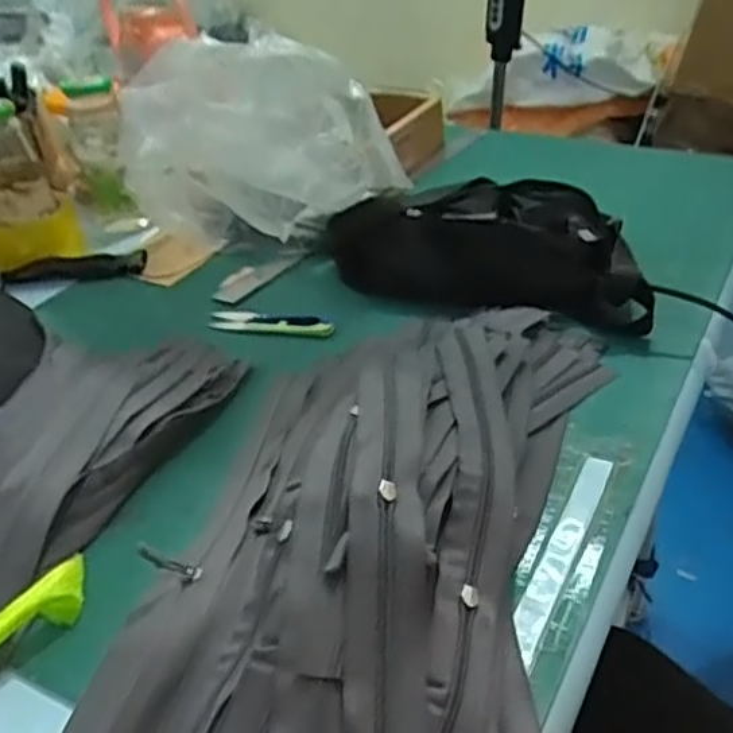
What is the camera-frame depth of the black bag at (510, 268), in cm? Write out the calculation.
Edges: (325, 235), (650, 286)
Actual size across the view ~ 30.8 cm
Size in the image = sqrt((650 - 325)**2 + (286 - 235)**2) = 329 px
Focal length ~ 810 px
Depth = focal length * actual size / size in the image = 810 * 30.8 / 329 = 75.8 cm
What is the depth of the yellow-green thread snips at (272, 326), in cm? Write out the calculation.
Edges: (210, 319), (335, 329)
Actual size across the view ~ 11.3 cm
Size in the image = sqrt((335 - 210)**2 + (329 - 319)**2) = 125 px
Depth = focal length * actual size / size in the image = 810 * 11.3 / 125 = 73.2 cm
